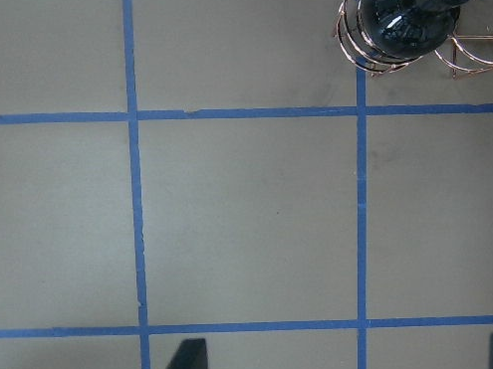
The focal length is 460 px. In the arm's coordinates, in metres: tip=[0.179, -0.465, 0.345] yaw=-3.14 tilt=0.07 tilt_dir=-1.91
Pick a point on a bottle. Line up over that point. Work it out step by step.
Bottle: pixel (411, 1)
Spot straight below the gripper: (315, 215)
Gap right in the image ≈ 0.059 m
Gap up in the image ≈ 0.163 m
Image right, in the arm's axes = (cos(yaw), sin(yaw)) = (cos(-3.14), sin(-3.14)) = (-1.000, -0.002)
Image up, in the arm's axes = (-sin(yaw), cos(yaw)) = (0.002, -1.000)
Move = gap right × image right + gap up × image up = 0.059 × (-1.000, -0.002) + 0.163 × (0.002, -1.000) = (-0.059, -0.163) m
Target = tip + move = (0.179, -0.465) + (-0.059, -0.163) = (0.120, -0.628) m
Length of the move = √((-0.059)² + (-0.163)²) = 0.173 m
Already lined up (within 0.02 m)? 0.173 ≥ 0.02, so no
